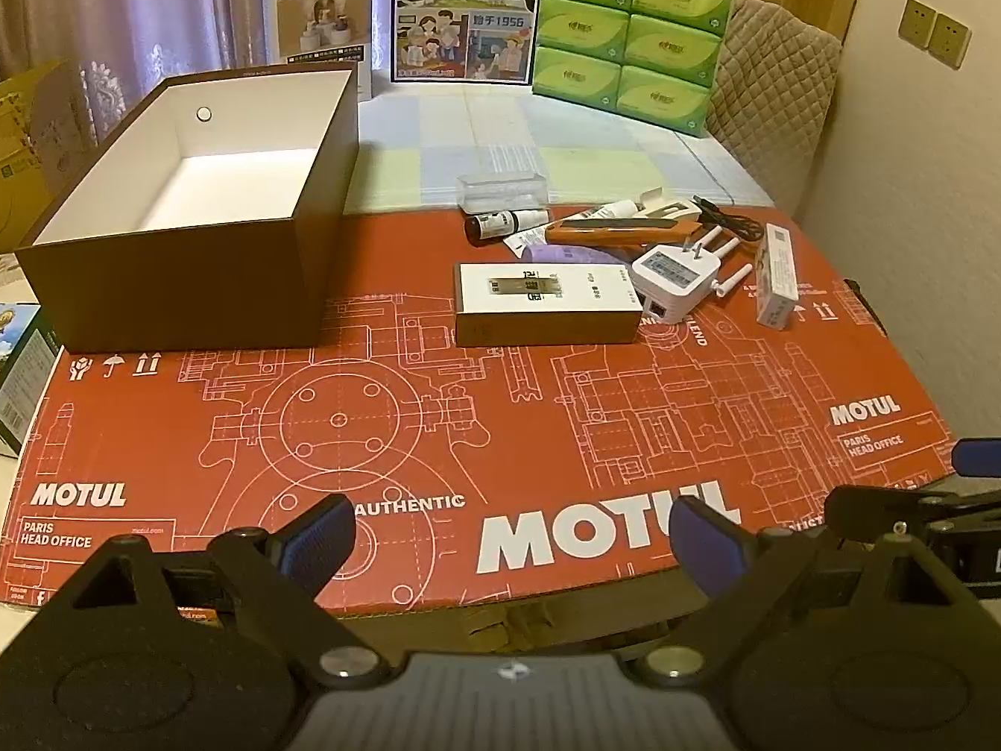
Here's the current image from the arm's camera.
Q: What's the span of the brown box at (508, 305) along its longest direction?
[A] 9.9 cm [B] 14.2 cm [C] 6.9 cm
A: B
